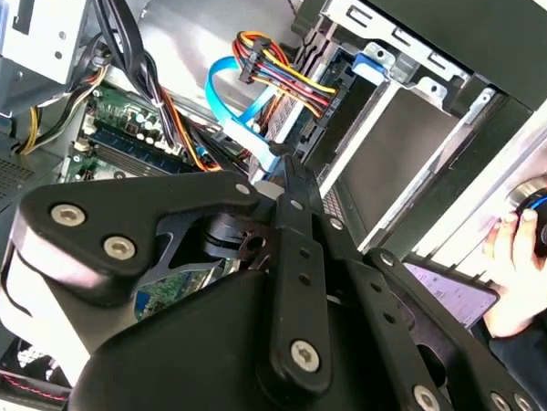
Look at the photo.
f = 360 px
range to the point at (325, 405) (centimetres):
6.6
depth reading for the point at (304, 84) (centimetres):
18.9
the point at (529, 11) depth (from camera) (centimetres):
16.2
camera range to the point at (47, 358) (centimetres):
34.2
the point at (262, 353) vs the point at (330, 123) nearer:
point at (262, 353)
